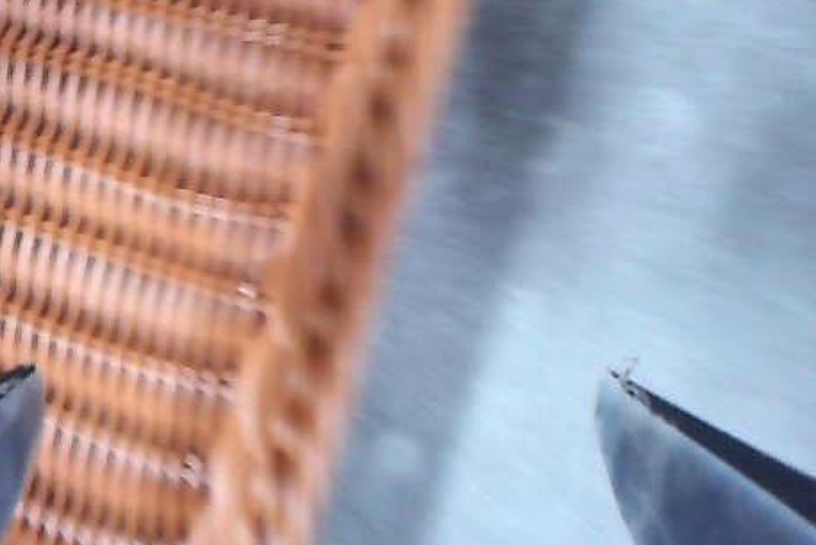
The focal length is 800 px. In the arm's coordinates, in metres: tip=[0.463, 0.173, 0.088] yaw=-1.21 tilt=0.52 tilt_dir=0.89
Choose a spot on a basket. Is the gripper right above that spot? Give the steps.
Basket: at (99, 63)
Going straight down, the gripper lands at: (356, 378)
Error right in the image ≈ -0.080 m
Error up in the image ≈ 0.074 m
Image right, in the arm's axes = (cos(yaw), sin(yaw)) = (cos(-1.21), sin(-1.21)) = (0.353, -0.936)
Image up, in the arm's axes = (-sin(yaw), cos(yaw)) = (0.936, 0.353)
Move = error right · image right + error up · image up = -0.080 · (0.353, -0.936) + 0.074 · (0.936, 0.353) = (0.041, 0.101) m
Target = tip + move = (0.463, 0.173) + (0.041, 0.101) = (0.504, 0.274) m
Distance to move = √(0.041² + 0.101²) = 0.109 m
Lined up (within 0.02 m)? 0.109 ≥ 0.02, so no
